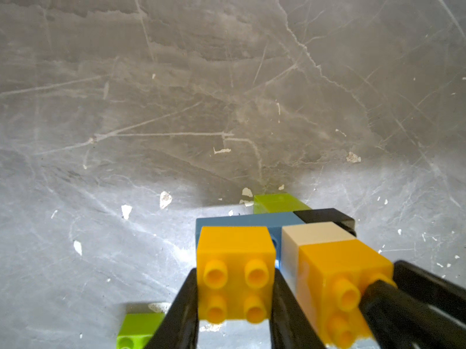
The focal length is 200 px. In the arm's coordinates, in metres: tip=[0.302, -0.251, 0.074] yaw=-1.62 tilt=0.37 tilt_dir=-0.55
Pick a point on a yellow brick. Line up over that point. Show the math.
Yellow brick: at (236, 252)
Going straight down, the gripper lands at: (231, 279)
Error right in the image: about 0.000 m
Error up in the image: about 0.021 m
Image right, in the arm's axes = (cos(yaw), sin(yaw)) = (cos(-1.62), sin(-1.62)) = (-0.049, -0.999)
Image up, in the arm's axes = (-sin(yaw), cos(yaw)) = (0.999, -0.049)
Move = error right * image right + error up * image up = 0.000 * (-0.049, -0.999) + 0.021 * (0.999, -0.049) = (0.021, -0.001) m
Target = tip + move = (0.302, -0.251) + (0.021, -0.001) = (0.323, -0.252) m
Length of the move = sqrt(0.021^2 + (-0.001)^2) = 0.021 m
Already lined up (within 0.02 m)? 0.021 >= 0.02, so no
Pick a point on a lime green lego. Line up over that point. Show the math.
Lime green lego: at (139, 327)
Going straight down, the gripper lands at: (231, 279)
Error right in the image: about -0.062 m
Error up in the image: about -0.072 m
Image right, in the arm's axes = (cos(yaw), sin(yaw)) = (cos(-1.62), sin(-1.62)) = (-0.049, -0.999)
Image up, in the arm's axes = (-sin(yaw), cos(yaw)) = (0.999, -0.049)
Move = error right * image right + error up * image up = -0.062 * (-0.049, -0.999) + (-0.072) * (0.999, -0.049) = (-0.069, 0.065) m
Target = tip + move = (0.302, -0.251) + (-0.069, 0.065) = (0.233, -0.186) m
Length of the move = sqrt((-0.069)^2 + 0.065^2) = 0.095 m
Already lined up (within 0.02 m)? 0.095 >= 0.02, so no
